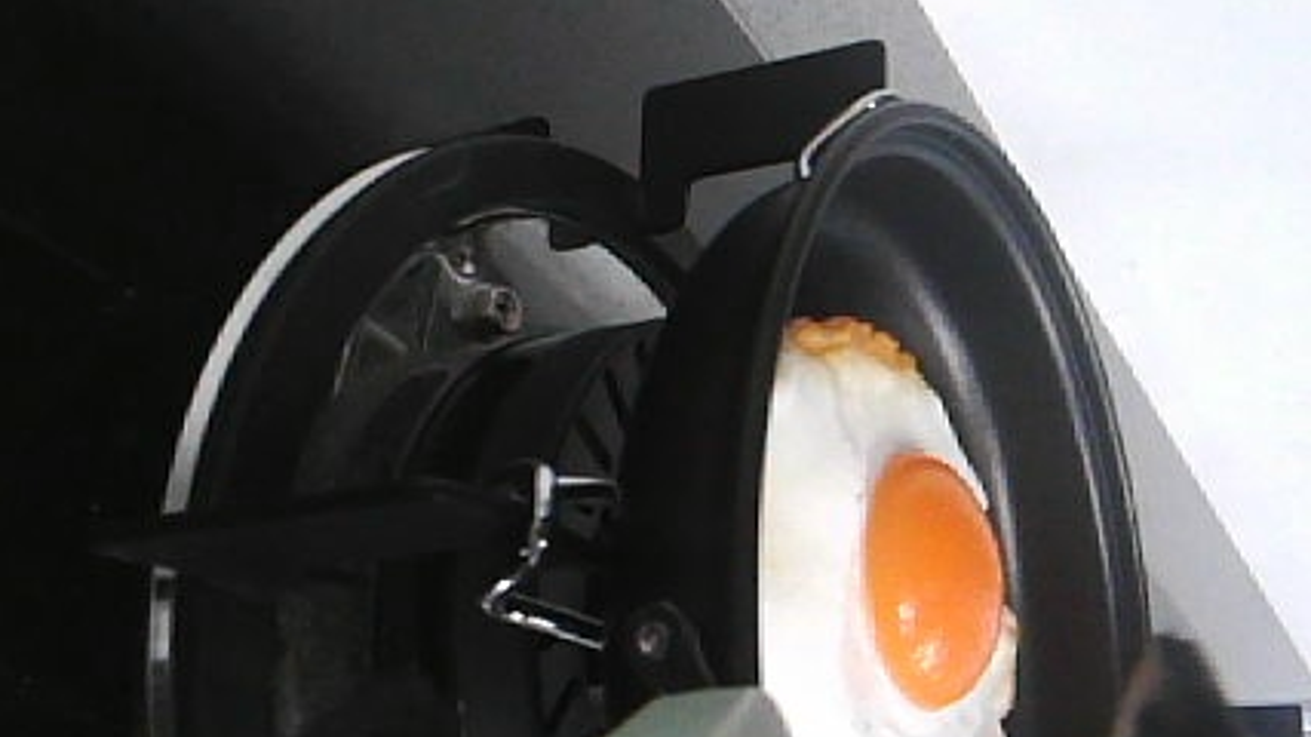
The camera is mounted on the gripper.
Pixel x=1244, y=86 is four inches above the work surface.
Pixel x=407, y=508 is two inches above the work surface.
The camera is six inches above the work surface.
